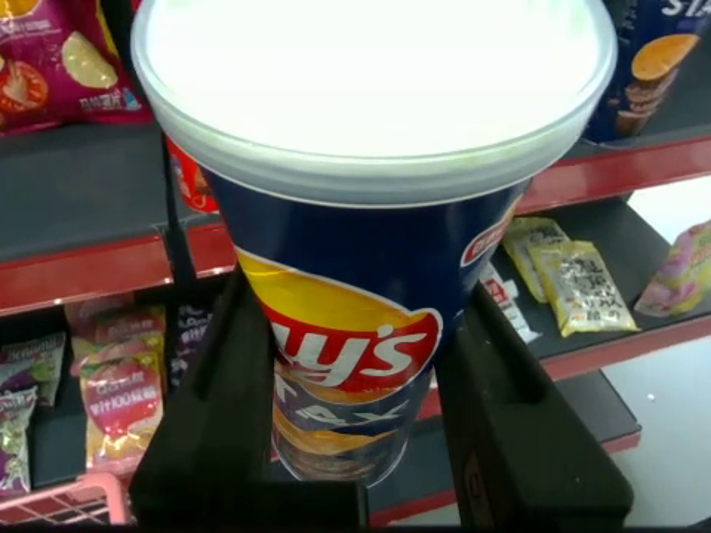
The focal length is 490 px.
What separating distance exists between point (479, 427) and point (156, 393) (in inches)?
26.69

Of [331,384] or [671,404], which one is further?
[671,404]

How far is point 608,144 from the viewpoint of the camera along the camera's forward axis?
44.3cm

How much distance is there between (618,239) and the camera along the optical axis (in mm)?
975

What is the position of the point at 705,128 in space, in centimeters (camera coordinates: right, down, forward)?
(32.0, -12.7, 47.0)

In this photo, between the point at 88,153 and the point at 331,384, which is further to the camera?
the point at 88,153

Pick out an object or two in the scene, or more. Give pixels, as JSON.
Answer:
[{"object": "blue can", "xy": [375, 133]}]

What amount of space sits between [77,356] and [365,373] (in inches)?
29.78

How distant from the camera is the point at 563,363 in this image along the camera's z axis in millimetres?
808

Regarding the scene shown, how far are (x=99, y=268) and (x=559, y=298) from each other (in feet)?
2.417

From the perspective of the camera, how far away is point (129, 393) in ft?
2.147

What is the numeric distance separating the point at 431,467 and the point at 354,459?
1.016 meters

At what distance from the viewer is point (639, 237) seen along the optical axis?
0.982m

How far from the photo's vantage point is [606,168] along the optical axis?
0.446 m

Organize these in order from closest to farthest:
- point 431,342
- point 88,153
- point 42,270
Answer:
point 431,342 → point 42,270 → point 88,153

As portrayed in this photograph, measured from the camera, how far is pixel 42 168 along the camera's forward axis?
40.2cm

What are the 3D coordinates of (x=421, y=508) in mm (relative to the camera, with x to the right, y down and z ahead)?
(138, 512, 1016)

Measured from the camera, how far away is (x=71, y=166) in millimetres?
405
